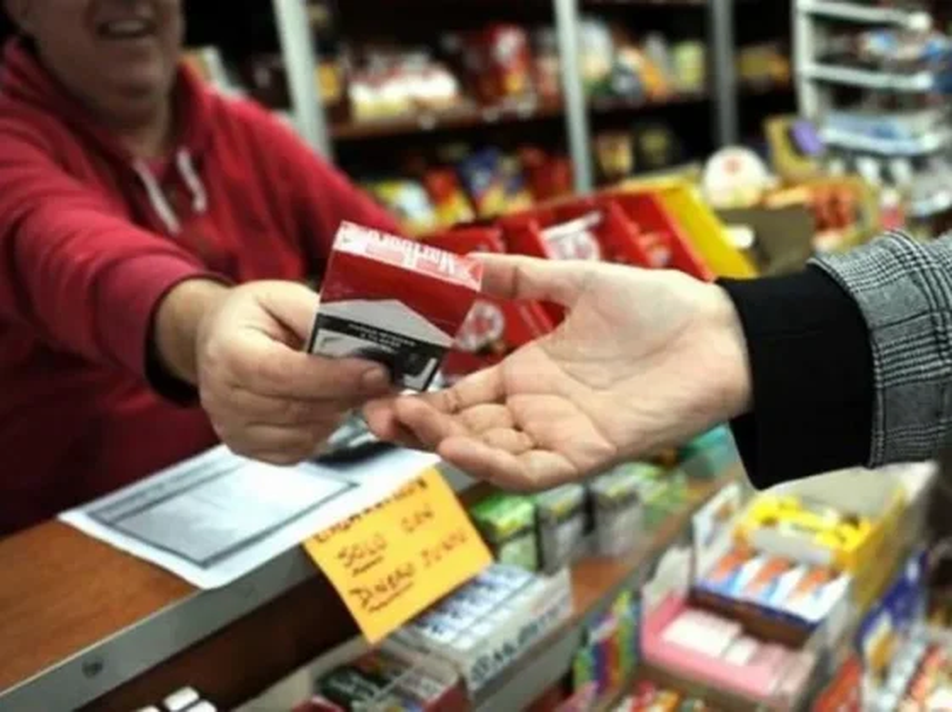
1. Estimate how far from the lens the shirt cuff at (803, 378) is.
That's 81.4 cm.
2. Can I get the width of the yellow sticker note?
Around 8.1 cm, I'd say.
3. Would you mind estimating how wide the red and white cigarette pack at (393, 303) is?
Somewhere near 6.5 cm.
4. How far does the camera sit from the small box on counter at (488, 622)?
Roughly 92.6 cm.
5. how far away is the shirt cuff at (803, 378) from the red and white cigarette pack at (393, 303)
About 22.0 cm, straight-line.
